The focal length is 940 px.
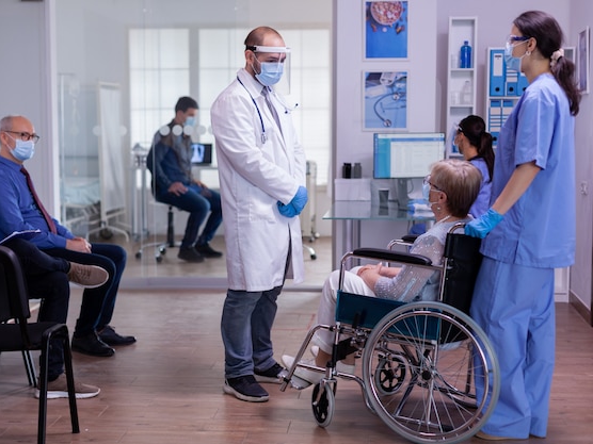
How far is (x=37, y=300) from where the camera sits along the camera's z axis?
5818mm

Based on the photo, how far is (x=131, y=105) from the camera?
20.0ft

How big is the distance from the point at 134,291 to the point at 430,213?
2.24 metres

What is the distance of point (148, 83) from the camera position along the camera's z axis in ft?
19.9

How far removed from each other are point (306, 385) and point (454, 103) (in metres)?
3.08

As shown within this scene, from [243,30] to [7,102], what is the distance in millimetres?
1575

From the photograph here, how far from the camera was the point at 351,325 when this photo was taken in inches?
127

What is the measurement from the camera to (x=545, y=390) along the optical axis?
320cm

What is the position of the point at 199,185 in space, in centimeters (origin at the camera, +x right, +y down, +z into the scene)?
(-64, -24, 618)

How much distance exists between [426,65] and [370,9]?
475mm

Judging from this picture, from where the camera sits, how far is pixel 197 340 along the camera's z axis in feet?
15.5

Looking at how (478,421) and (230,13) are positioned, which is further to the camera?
(230,13)

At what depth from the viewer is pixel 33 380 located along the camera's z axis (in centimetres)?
388

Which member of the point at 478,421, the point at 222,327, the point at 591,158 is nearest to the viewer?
the point at 478,421

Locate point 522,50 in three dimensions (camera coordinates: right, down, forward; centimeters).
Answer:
(75, -57, 312)

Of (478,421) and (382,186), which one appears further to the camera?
(382,186)

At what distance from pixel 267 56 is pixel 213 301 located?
8.02 ft

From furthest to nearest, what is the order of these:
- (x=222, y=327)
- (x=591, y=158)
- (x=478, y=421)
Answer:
1. (x=591, y=158)
2. (x=222, y=327)
3. (x=478, y=421)

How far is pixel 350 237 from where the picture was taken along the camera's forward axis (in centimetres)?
571

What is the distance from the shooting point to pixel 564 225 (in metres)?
3.08

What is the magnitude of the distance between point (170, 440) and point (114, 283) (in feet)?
4.48

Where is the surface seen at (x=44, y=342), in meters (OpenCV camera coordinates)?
(-0.80, 0.38, 2.97)
